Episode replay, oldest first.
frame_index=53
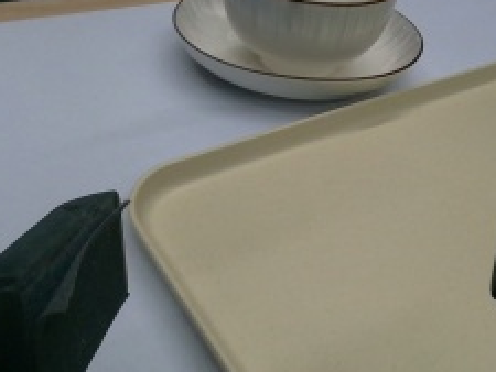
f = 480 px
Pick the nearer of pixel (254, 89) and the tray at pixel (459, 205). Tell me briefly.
Looks like the tray at pixel (459, 205).
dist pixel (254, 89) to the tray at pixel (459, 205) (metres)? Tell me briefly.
That's roughly 0.141 m.
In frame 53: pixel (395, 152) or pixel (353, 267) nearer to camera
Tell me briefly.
Pixel (353, 267), by the look of it.
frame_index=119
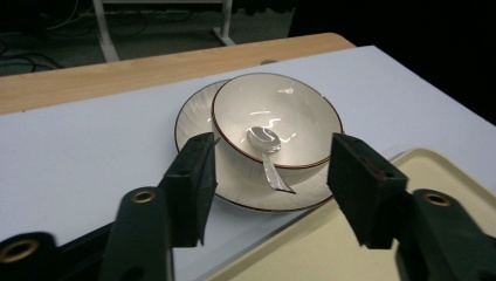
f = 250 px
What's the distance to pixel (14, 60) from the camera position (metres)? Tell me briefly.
Estimated at 1.326 m.
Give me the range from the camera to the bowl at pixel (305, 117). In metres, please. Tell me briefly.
Roughly 0.256 m from the viewpoint.
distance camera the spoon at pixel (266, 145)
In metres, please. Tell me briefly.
The spoon at pixel (266, 145) sits about 0.249 m away.
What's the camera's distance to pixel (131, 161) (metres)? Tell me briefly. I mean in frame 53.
Pixel (131, 161) sits about 0.265 m away.
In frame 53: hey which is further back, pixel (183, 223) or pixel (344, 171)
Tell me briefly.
Pixel (344, 171) is the more distant one.
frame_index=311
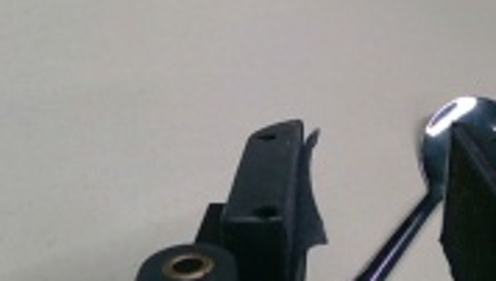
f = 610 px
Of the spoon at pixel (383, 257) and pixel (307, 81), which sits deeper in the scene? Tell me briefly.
Looks like pixel (307, 81).
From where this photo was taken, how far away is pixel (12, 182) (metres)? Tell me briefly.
Somewhere near 0.151 m.
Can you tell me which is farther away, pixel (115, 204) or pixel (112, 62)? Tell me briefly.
Farther: pixel (112, 62)
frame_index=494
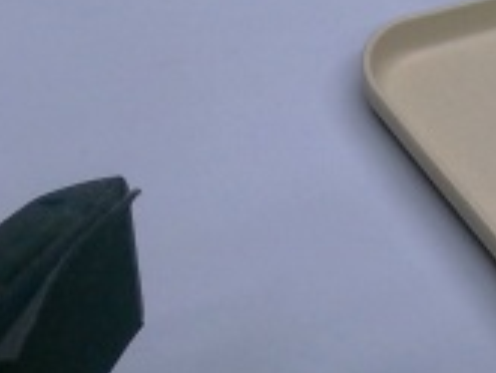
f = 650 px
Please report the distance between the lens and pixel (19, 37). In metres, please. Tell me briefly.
About 0.256 m.
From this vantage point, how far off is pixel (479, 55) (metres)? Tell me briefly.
Roughly 0.241 m.
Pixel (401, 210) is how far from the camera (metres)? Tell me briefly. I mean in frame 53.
I'd say 0.246 m.
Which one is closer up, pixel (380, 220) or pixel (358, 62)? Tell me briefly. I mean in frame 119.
The closer one is pixel (380, 220).
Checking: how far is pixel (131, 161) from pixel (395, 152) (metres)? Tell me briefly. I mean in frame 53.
About 0.153 m.
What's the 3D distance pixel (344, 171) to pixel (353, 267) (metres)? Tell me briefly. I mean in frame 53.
I'd say 0.070 m.
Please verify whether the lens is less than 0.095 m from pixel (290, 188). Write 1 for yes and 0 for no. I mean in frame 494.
0
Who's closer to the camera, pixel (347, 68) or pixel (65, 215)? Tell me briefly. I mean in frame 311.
The nearer one is pixel (65, 215).
